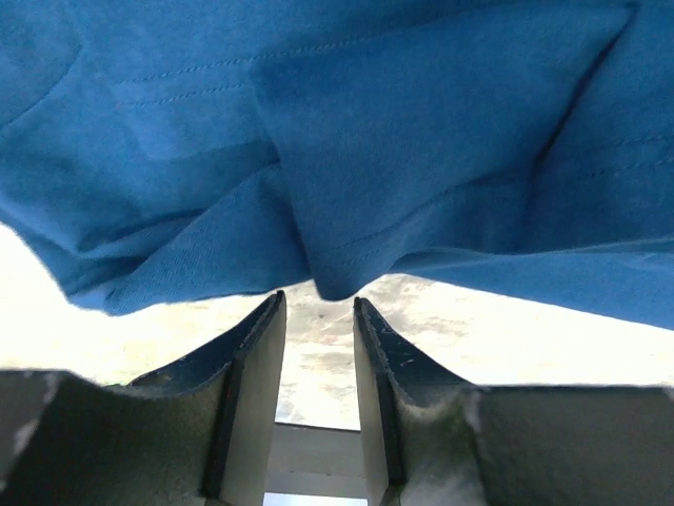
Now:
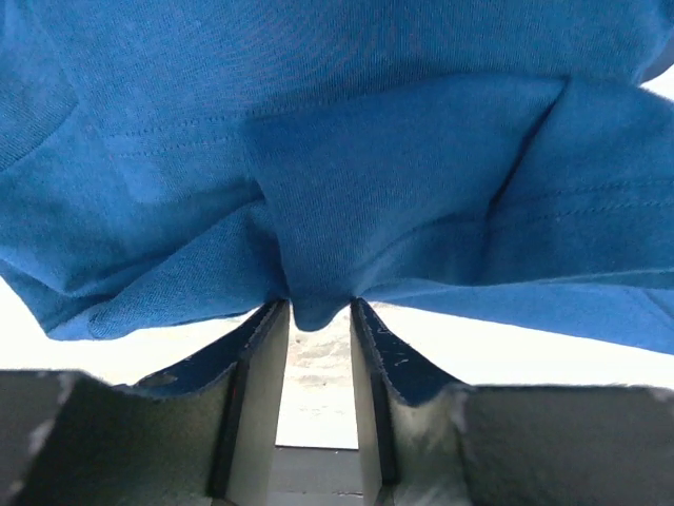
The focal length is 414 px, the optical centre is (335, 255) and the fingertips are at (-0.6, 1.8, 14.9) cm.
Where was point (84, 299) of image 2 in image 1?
[97, 262]
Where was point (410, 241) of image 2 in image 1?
[441, 205]
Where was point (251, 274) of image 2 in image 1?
[268, 247]
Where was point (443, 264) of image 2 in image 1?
[480, 230]
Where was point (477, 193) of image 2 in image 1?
[520, 147]
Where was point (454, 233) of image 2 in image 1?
[492, 195]
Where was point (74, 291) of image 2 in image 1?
[87, 252]
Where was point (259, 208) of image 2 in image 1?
[275, 172]
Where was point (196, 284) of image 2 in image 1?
[212, 259]
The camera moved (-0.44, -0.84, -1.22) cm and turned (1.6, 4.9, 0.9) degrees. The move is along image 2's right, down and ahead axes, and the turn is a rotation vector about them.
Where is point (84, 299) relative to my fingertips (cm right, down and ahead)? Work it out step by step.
Same point in image 1: (97, 262)
Lens distortion: small
With the camera's turn undone = (97, 262) rotated by (-1.6, -4.9, -0.9) degrees = (47, 279)
Shift in x = 47 - 84 = -37 px
Pixels from centre = 47 - 335 = -288 px
Depth = (focal length · move right - pixels from centre · move ahead) / shift = (414 · (-0.44) - (-288) · (-1.22)) / (-37) = (-182.16 - 351.36) / (-37) = -533.52 / (-37) = 14.4 cm
Right of the camera = (x - centre x) · depth / focal length = (84 - 335) · 14.4 / 414 = -8.7 cm
Down from the camera = (y - centre y) · depth / focal length = (299 - 255) · 14.4 / 414 = 1.5 cm
From the fingertips = (right, down, depth) - fingertips = (-8.7, 1.5, 14.4) - (-0.6, 1.8, 14.9) = (-8.1, -0.3, -0.5) cm
Between the fingers? no
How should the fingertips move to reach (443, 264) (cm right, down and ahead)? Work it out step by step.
Same point in image 1: (480, 230)
Lens distortion: small
With the camera's turn undone = (480, 230) rotated by (-1.6, -4.9, -0.9) degrees = (441, 240)
Shift in y = 240 - 264 = -24 px
Pixels from centre = 240 - 255 = -15 px
Depth = (focal length · move down - pixels from centre · move ahead) / shift = (414 · (-0.84) - (-15) · (-1.22)) / (-24) = (-347.76 - 18.3) / (-24) = -366.06 / (-24) = 15.3 cm
Right of the camera = (x - centre x) · depth / focal length = (443 - 335) · 15.3 / 414 = 4.0 cm
Down from the camera = (y - centre y) · depth / focal length = (264 - 255) · 15.3 / 414 = 0.3 cm
From the fingertips = (right, down, depth) - fingertips = (4.0, 0.3, 15.3) - (-0.6, 1.8, 14.9) = (4.6, -1.5, 0.4) cm
Between the fingers? maybe
